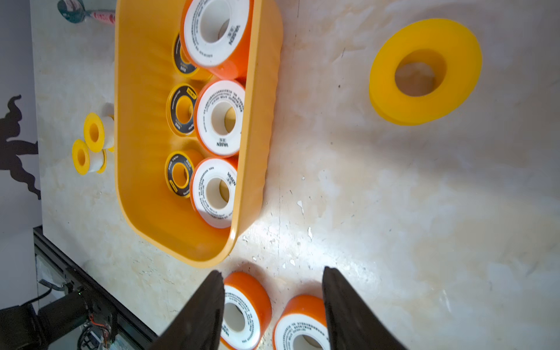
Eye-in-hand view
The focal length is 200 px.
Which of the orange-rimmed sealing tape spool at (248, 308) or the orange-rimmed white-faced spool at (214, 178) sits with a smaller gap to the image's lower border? The orange-rimmed sealing tape spool.
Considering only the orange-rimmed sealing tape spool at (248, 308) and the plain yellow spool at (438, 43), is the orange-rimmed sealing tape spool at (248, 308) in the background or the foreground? The background.
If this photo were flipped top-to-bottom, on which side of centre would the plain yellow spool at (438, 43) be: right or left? Right.
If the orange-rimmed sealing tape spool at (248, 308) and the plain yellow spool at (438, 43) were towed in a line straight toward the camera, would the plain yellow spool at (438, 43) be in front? Yes.
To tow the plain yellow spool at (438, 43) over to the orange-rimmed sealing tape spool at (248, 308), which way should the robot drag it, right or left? Left.
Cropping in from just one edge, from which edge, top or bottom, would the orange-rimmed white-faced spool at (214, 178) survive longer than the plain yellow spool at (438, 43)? Top.
